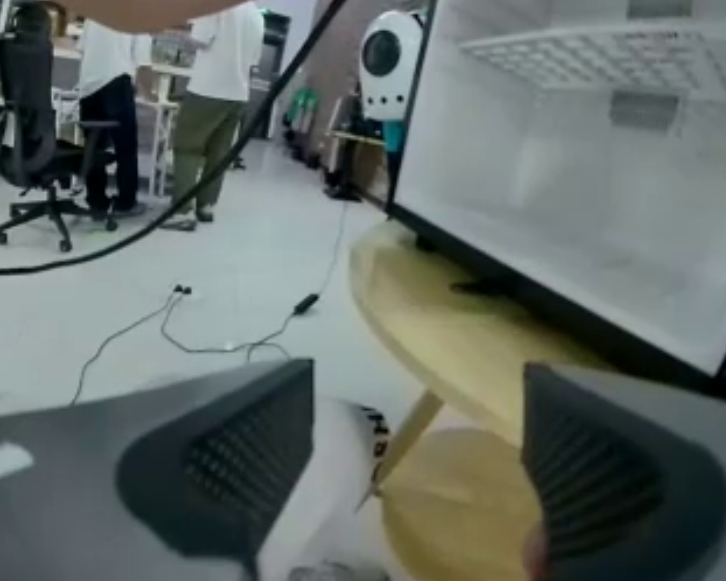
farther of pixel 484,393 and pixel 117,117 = pixel 117,117
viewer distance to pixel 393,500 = 0.60 m
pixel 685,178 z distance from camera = 0.29 m
